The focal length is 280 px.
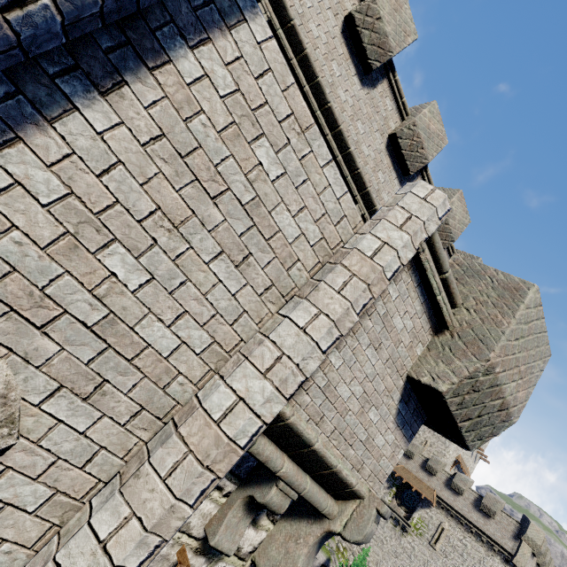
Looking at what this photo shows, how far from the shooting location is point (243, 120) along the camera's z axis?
238 centimetres

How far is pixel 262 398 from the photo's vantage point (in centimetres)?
220

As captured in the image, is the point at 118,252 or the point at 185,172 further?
the point at 185,172

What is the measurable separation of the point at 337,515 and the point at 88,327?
3.17 m

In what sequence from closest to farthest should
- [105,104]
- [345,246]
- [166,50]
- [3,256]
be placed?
[3,256] → [105,104] → [166,50] → [345,246]

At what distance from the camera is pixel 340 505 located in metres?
3.14

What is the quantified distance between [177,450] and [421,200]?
3218 mm

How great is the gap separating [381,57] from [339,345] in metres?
8.10

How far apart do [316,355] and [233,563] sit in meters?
2.55

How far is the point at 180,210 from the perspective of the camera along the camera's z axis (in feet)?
7.29

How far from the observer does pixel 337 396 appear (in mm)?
2791

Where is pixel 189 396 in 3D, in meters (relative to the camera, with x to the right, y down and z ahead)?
(-0.82, 0.98, 2.46)

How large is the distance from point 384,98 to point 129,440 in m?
9.56

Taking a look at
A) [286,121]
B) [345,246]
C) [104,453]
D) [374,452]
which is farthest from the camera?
[374,452]

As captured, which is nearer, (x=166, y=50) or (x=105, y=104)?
(x=105, y=104)

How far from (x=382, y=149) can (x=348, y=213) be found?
20.9 feet

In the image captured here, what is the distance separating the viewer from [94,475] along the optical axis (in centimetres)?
216

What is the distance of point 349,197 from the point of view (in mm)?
3078

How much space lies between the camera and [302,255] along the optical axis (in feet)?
9.41

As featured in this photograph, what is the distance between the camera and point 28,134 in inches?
67.9

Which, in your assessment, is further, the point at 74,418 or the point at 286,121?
the point at 286,121

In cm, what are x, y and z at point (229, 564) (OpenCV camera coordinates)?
(-56, 296, 298)

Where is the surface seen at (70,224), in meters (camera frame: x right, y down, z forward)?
(-1.42, -0.39, 1.88)
